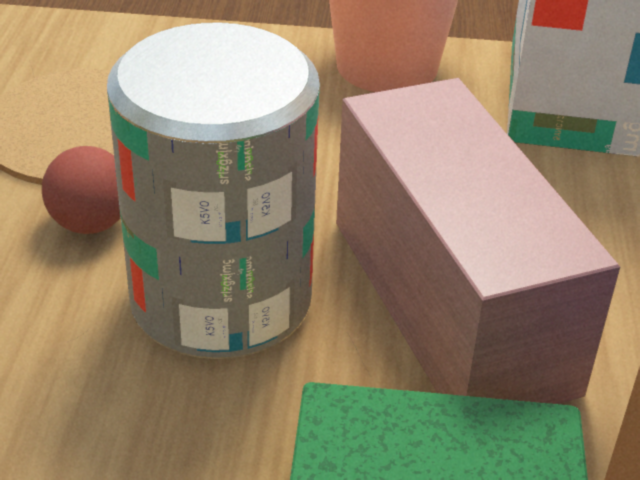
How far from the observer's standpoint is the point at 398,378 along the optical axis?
0.431 meters

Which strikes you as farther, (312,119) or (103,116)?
(103,116)

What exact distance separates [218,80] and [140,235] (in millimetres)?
64

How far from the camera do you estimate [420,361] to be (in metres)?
0.435

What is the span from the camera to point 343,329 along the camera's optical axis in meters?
0.450

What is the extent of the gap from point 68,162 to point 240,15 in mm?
2018

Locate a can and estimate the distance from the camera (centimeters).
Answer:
(216,186), 37.7 centimeters

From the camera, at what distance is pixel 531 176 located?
0.420m

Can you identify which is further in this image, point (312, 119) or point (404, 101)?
point (404, 101)

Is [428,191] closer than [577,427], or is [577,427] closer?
[577,427]

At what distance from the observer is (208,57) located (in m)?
0.396

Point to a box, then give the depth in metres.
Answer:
[470,246], 0.388 metres

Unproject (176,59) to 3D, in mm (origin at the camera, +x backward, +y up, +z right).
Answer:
(-395, 64, -51)

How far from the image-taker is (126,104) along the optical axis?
0.375 meters

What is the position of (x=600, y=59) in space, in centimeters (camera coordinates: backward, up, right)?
(-51.7, 8.3, 13.0)

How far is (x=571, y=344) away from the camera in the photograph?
15.80 inches

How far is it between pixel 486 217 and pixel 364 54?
0.194 meters

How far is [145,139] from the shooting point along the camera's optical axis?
372 millimetres

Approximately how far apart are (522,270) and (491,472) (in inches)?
2.69
